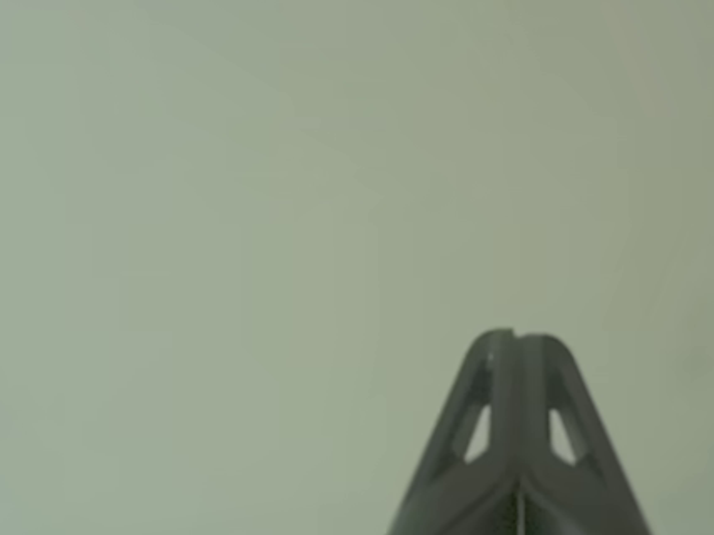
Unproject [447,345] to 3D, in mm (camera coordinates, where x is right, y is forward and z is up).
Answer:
(97, 869, -83)

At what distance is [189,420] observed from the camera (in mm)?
953

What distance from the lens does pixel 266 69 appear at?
0.734 m

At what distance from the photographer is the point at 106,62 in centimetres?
74.4

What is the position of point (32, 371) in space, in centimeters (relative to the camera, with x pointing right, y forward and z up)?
(-33.8, 92.9, -11.2)

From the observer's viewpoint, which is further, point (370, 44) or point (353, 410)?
point (353, 410)

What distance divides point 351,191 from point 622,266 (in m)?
0.282

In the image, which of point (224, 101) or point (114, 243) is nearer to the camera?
point (224, 101)

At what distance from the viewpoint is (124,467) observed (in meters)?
0.995

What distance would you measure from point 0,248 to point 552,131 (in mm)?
538

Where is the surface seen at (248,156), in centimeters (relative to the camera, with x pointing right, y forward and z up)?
(-9.6, 77.8, 10.1)

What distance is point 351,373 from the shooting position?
902mm

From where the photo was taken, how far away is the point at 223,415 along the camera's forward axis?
3.098 feet

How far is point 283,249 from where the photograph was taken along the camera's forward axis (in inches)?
32.58

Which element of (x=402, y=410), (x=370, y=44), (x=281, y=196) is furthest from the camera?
(x=402, y=410)

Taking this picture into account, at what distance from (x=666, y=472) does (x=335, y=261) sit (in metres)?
0.485

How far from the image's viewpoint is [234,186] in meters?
0.794

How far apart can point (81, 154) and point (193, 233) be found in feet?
0.391

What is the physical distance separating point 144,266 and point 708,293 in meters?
0.571

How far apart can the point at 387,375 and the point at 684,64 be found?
0.444 m

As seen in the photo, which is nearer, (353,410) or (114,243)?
(114,243)

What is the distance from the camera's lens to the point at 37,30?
73.4 cm

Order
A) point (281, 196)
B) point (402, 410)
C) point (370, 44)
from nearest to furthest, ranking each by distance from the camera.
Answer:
1. point (370, 44)
2. point (281, 196)
3. point (402, 410)
